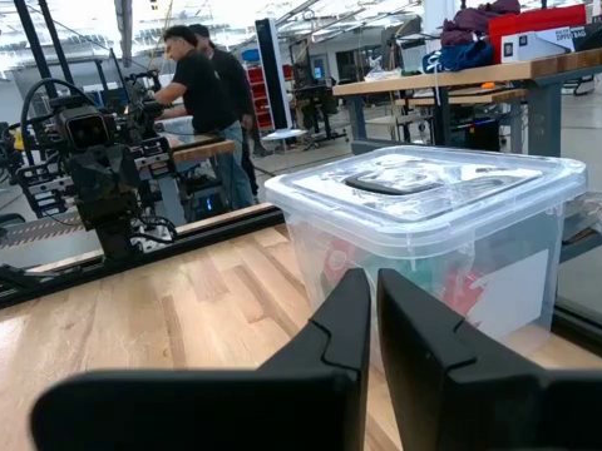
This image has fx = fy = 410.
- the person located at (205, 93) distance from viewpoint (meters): 2.57
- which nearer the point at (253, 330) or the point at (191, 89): point at (253, 330)
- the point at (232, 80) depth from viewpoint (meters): 2.72
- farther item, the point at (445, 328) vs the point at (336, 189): point at (336, 189)
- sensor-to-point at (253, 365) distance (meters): 0.41
